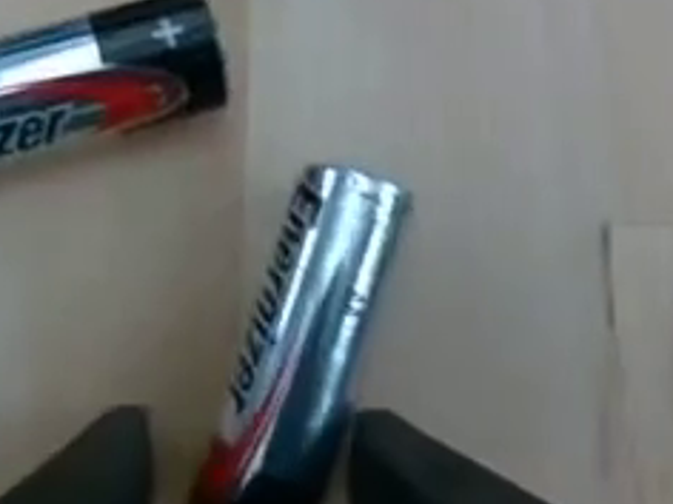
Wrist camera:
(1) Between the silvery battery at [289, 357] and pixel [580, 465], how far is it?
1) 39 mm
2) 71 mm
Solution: 1
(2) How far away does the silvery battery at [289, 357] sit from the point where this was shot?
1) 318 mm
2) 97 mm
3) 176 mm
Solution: 2
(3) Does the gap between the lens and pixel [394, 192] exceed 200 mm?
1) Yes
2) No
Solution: 2
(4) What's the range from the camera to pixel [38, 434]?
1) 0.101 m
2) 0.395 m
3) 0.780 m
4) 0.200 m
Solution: 1
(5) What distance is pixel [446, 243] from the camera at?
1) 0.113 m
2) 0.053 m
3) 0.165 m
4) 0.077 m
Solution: 1
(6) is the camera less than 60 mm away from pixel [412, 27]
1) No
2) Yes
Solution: 1
